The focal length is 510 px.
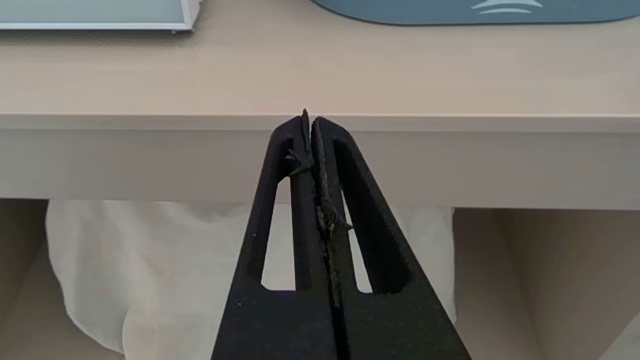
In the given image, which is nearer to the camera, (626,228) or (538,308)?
(626,228)

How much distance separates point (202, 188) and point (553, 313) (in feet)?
1.819

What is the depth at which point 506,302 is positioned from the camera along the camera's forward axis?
2.701 feet

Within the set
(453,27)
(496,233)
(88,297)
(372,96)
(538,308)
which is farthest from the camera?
(496,233)

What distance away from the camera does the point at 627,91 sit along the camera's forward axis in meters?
0.386

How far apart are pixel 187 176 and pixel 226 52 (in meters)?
0.106

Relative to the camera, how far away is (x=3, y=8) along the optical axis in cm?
39.0

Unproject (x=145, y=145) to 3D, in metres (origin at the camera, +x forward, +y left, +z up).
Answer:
(0.374, 0.133, 0.026)

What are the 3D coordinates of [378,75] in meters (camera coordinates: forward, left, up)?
(0.393, -0.042, 0.080)

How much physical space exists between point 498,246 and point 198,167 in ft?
2.115

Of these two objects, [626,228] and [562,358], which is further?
[562,358]

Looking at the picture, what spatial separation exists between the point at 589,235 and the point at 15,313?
820 millimetres

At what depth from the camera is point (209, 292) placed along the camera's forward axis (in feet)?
2.177

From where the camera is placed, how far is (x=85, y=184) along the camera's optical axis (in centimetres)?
40.7

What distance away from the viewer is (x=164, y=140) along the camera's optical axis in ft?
1.214

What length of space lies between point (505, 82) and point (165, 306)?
512mm

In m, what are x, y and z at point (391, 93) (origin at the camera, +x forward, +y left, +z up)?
(0.377, -0.050, 0.063)

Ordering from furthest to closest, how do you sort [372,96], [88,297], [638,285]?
1. [88,297]
2. [638,285]
3. [372,96]

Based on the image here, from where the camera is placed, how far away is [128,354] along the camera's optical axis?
0.693 m

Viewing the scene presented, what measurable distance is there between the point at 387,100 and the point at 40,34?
0.307m

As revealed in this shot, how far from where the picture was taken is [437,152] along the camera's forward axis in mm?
385

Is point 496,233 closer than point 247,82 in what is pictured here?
No

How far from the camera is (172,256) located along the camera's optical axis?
62.9 centimetres
